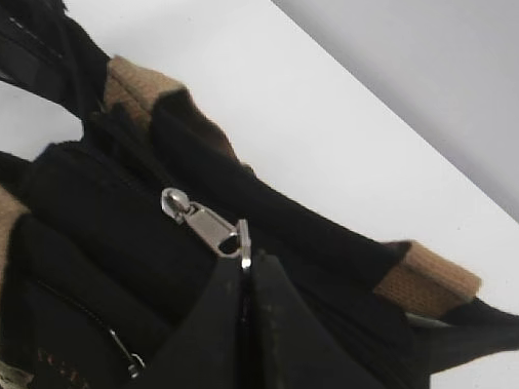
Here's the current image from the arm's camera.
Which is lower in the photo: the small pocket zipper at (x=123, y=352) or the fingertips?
The small pocket zipper at (x=123, y=352)
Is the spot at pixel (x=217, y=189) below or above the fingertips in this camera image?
Above
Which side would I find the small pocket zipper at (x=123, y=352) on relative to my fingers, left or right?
left
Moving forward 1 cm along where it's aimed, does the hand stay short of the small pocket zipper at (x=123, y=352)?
Yes
